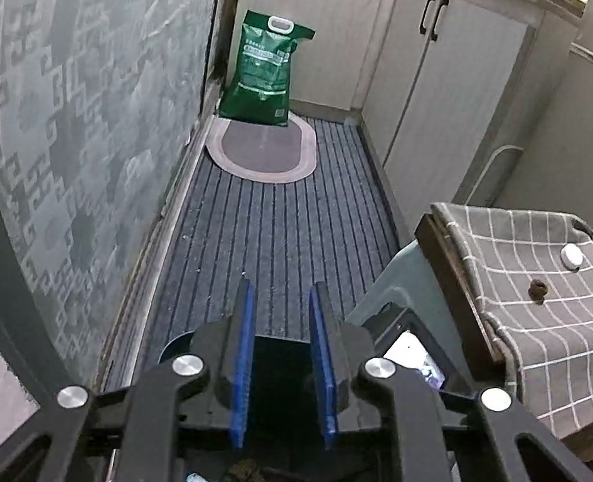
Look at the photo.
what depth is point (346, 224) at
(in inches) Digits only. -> 42.8
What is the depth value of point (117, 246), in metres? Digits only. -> 0.502
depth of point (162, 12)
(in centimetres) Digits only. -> 45.6
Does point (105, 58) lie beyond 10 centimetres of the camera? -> Yes.
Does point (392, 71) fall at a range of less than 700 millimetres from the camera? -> No.
